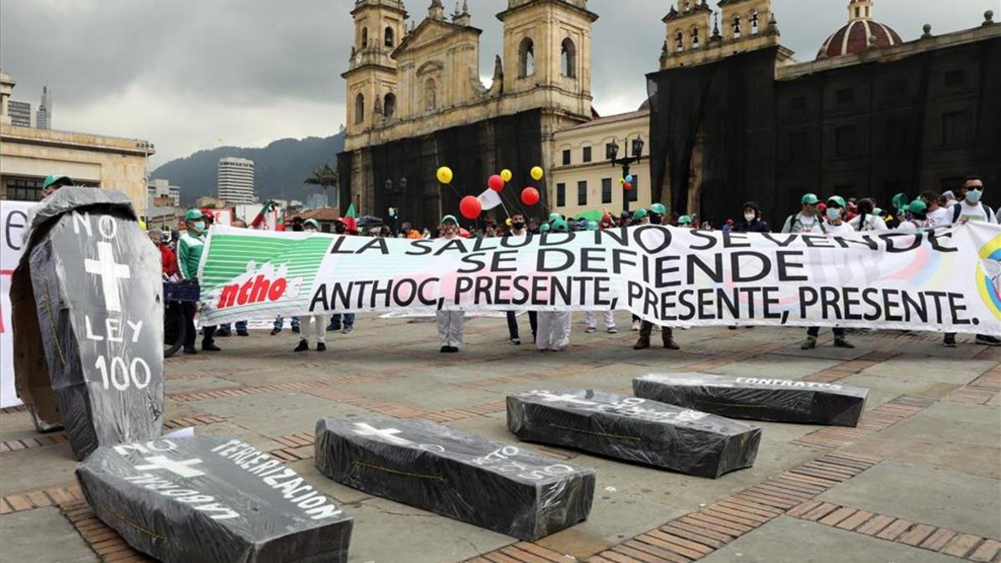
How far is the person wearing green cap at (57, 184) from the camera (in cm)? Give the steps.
Opposite edges: (42, 193), (73, 180)
Actual size: about 30.8 cm
Size in the image = sqrt((73 - 42)^2 + (193 - 180)^2) = 34 px
Focal length: about 730 px
Distance = focal length * actual size / size in the image = 730 * 30.8 / 34 = 661.3 cm
